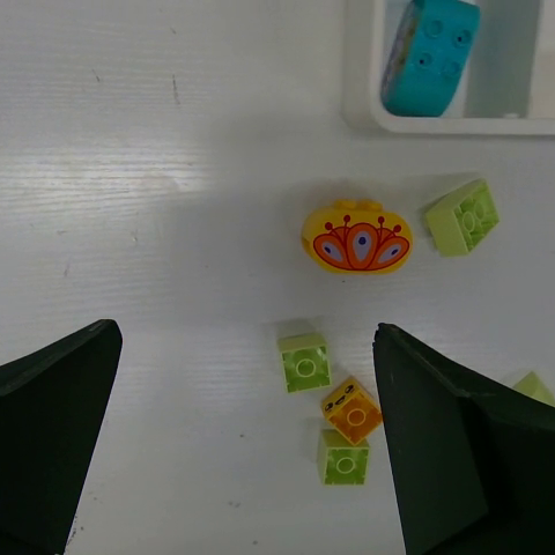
> The green brick @ [305, 359] remains still. In the picture, must the green lego @ [464, 216] travel down or up to get to it?
down
> Which direction should the gripper move sideways to give the green lego @ [464, 216] a wide berth?
left
> If we drive the gripper forward 200mm, do the fingertips stop short of the point where they'd be even with the green brick @ [305, 359]? (Y/N)
N.
> Considering only the image, should the green brick @ [305, 359] be slid left or right to align with the gripper?
left
